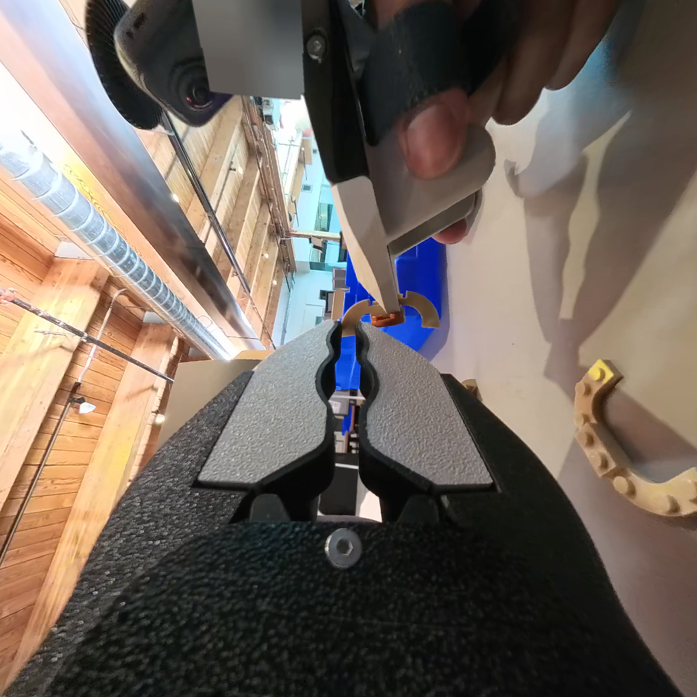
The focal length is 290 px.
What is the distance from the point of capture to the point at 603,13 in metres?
0.101

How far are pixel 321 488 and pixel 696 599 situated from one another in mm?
98

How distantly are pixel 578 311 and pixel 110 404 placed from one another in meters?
4.256

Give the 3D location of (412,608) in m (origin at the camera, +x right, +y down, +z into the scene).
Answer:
(0.009, 0.038, 0.043)

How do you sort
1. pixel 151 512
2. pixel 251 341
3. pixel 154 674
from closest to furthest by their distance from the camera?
pixel 154 674
pixel 151 512
pixel 251 341

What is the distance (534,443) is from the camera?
13.8 centimetres

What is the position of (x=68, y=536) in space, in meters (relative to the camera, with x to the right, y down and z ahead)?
(-2.687, 1.806, 2.806)

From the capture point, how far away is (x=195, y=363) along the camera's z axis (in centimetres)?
78.6

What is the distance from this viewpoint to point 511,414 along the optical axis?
0.518 ft

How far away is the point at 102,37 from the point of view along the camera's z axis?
1.058 metres

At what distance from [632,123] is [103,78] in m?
1.699

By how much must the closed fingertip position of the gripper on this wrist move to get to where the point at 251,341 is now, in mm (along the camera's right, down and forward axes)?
(-1608, -107, 4720)

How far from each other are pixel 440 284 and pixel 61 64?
101.99 inches

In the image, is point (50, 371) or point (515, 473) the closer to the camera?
point (515, 473)

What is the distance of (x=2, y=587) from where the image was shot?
232.6 centimetres

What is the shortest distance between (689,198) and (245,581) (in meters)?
0.144

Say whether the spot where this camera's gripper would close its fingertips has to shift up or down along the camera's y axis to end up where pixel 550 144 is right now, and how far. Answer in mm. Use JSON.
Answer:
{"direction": "up", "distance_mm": 92}

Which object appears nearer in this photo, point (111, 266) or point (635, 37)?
point (635, 37)

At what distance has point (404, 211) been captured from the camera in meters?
0.111

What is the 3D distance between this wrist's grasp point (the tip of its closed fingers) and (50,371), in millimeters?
3046

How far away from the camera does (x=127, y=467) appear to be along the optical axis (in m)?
3.100

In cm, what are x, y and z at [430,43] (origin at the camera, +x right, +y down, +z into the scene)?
(2.4, -8.9, 8.5)

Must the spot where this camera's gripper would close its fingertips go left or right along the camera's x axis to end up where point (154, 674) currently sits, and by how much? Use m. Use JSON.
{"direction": "left", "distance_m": 0.024}

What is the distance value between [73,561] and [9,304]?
238.2cm

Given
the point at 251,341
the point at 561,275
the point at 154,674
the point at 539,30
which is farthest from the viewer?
the point at 251,341

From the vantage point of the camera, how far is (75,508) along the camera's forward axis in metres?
2.898

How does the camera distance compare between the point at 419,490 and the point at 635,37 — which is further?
the point at 635,37
